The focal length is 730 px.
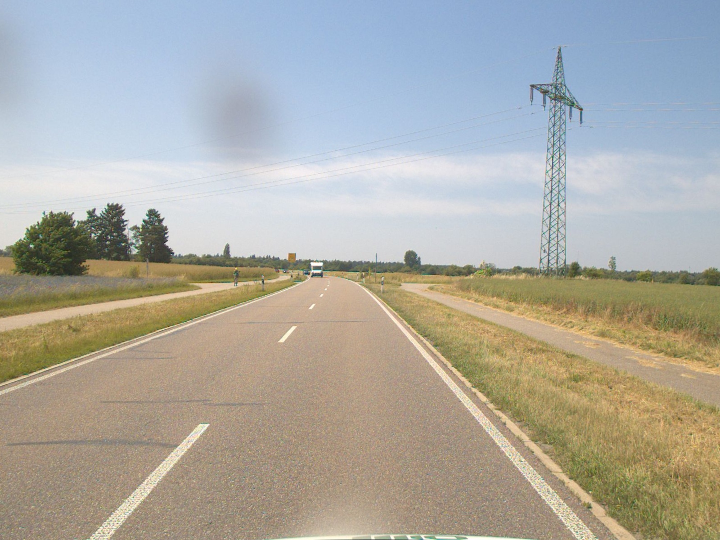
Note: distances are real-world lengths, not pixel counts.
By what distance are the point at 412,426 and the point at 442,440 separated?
26.3 inches

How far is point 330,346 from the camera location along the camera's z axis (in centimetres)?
1406

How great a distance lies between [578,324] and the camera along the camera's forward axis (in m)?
22.9

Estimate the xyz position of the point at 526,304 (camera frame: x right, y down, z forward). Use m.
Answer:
(7.96, 1.59, 34.68)

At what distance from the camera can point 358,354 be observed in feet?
42.1

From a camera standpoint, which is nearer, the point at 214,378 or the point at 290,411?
the point at 290,411

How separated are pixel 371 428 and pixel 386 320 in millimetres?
13937

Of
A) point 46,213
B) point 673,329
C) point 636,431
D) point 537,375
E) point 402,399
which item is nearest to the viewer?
point 636,431

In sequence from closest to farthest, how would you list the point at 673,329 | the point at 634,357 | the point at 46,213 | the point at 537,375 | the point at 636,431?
the point at 636,431 → the point at 537,375 → the point at 634,357 → the point at 673,329 → the point at 46,213

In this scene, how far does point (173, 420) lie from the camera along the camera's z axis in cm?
727

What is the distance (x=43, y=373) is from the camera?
10633 millimetres

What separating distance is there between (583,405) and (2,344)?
11578 millimetres

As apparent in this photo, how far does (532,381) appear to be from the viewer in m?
9.05

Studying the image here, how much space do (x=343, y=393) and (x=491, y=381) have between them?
81.5 inches

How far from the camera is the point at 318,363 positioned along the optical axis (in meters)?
11.6

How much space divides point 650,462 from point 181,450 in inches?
147

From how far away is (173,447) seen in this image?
20.4 ft

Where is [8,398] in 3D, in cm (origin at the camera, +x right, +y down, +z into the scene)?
(-409, 143, 854)

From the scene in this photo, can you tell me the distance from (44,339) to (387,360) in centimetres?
759

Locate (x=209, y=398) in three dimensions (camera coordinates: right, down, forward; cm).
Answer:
(-177, 144, 861)

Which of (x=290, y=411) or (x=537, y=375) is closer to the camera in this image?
(x=290, y=411)

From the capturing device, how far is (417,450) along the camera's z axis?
609 centimetres

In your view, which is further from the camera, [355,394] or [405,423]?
[355,394]
